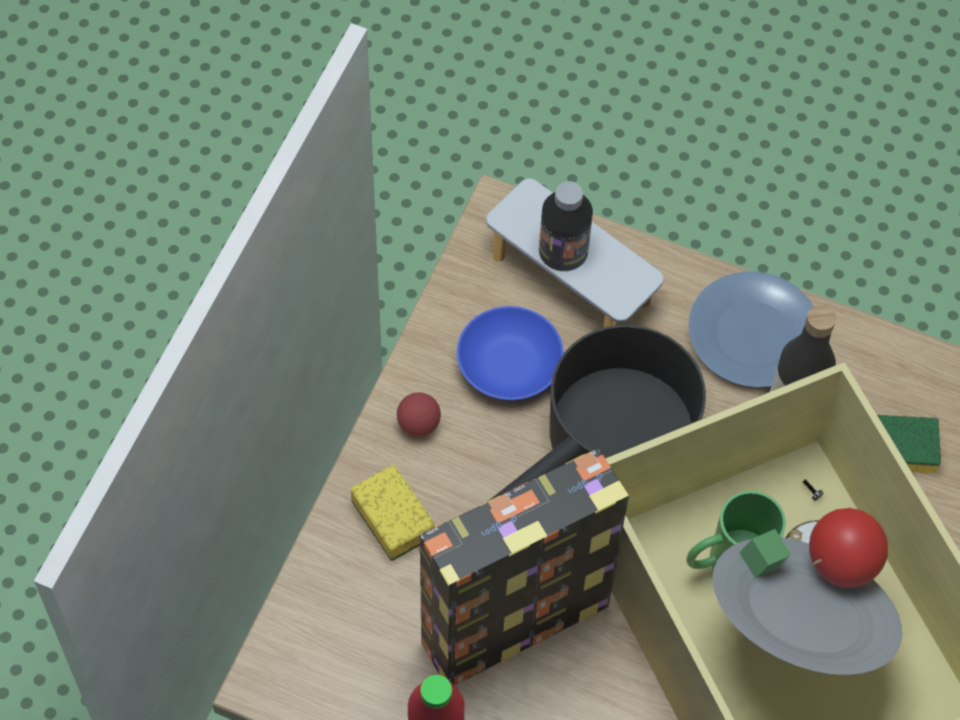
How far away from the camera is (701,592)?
2335 millimetres

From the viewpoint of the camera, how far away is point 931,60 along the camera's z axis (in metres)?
3.484

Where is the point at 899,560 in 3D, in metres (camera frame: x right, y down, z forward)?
(0.454, 0.217, 2.324)

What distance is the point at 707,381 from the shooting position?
2465 mm

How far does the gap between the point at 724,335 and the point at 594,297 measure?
0.168 m

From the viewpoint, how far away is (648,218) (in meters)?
3.327

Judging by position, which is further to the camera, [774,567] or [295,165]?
[295,165]

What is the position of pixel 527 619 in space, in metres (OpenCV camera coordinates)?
(0.049, 0.269, 2.226)

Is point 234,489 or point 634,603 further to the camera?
point 234,489

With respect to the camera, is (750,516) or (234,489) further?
(234,489)

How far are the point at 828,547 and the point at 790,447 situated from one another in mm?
239

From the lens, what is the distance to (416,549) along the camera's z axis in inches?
92.79

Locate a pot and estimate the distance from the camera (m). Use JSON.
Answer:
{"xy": [618, 395], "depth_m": 2.450}

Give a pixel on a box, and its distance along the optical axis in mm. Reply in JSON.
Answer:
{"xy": [520, 567], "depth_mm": 2091}

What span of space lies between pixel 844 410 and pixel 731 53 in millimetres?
1292

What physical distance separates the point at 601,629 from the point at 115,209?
4.349 ft

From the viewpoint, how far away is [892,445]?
7.345ft

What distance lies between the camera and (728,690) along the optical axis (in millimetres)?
2281

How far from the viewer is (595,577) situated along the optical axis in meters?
2.227
